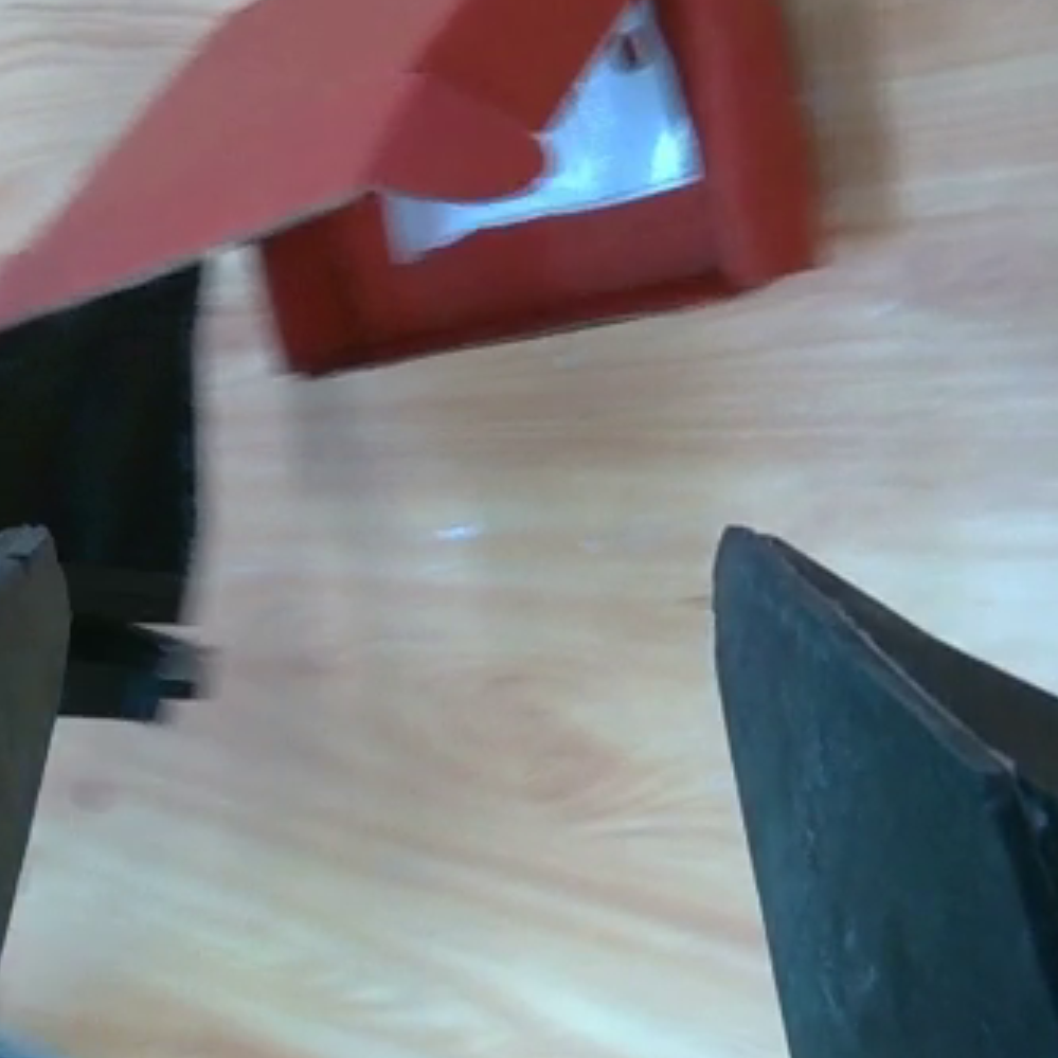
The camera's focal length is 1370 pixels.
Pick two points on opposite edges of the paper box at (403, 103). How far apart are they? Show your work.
Actual size ~ 12.9 cm
Opposite edges: (95, 167), (783, 26)
Size in pixels = sqrt((783 - 95)**2 + (167 - 26)**2) = 702 px
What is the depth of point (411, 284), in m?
0.31
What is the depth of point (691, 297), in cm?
25.6
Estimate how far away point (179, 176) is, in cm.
22.1
